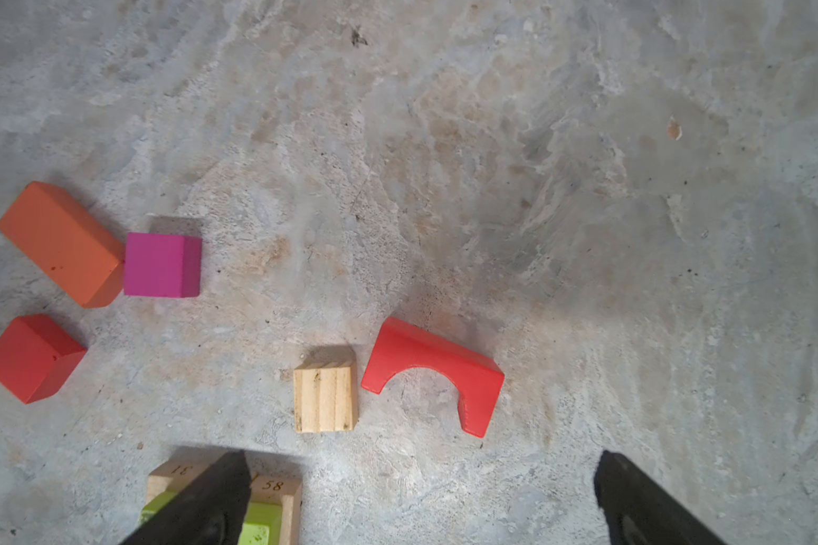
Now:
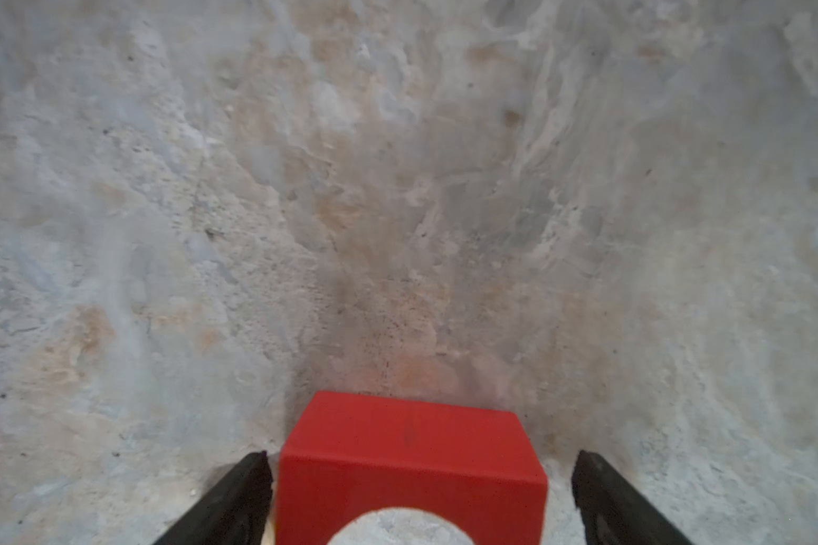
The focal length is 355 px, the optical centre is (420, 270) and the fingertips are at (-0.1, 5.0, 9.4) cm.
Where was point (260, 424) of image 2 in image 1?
[351, 327]
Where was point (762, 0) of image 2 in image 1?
[658, 183]
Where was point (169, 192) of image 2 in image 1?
[343, 191]
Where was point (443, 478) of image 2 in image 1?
[455, 358]
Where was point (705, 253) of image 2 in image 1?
[612, 301]
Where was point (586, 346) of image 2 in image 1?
[539, 334]
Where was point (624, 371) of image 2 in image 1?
[557, 354]
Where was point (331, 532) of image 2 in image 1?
[394, 372]
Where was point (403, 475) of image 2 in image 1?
[436, 353]
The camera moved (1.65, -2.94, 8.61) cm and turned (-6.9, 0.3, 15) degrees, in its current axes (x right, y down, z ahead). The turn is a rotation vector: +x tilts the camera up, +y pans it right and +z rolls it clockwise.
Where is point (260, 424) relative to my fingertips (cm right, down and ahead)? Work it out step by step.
Match in image 1: (351, 327)
Lens distortion: small
With the camera's turn undone = (351, 327) rotated by (6.9, -0.3, -15) degrees = (361, 300)
Shift in y = 300 - 424 = -124 px
Pixels from centre = 300 - 270 = 30 px
Depth = (focal length * move down - pixels from centre * move ahead) / shift = (355 * (-2.94) - 30 * 8.61) / (-124) = (-1043.7 - 258.3) / (-124) = -1302 / (-124) = 10.5 cm
Right of the camera ≈ -4.7 cm
Down from the camera ≈ 4.2 cm
From the fingertips = (right, down, depth) - fingertips = (-4.7, 4.2, 10.5) - (-0.1, 5.0, 9.4) = (-4.6, -0.8, 1.1) cm
Between the fingers? maybe
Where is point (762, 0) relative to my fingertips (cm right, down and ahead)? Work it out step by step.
Match in image 1: (658, 183)
Lens distortion: small
With the camera's turn undone = (658, 183) rotated by (6.9, -0.3, -15) degrees = (629, 75)
Shift in x = 629 - 762 = -133 px
Pixels from centre = 629 - 420 = 209 px
Depth = (focal length * move right - pixels from centre * move ahead) / shift = (355 * 1.65 - 209 * 8.61) / (-133) = (585.75 - 1799.49) / (-133) = -1213.74 / (-133) = 9.1 cm
Right of the camera ≈ 8.8 cm
Down from the camera ≈ -6.5 cm
From the fingertips = (right, down, depth) - fingertips = (8.8, -6.5, 9.1) - (-0.1, 5.0, 9.4) = (8.9, -11.5, -0.3) cm
Between the fingers? no
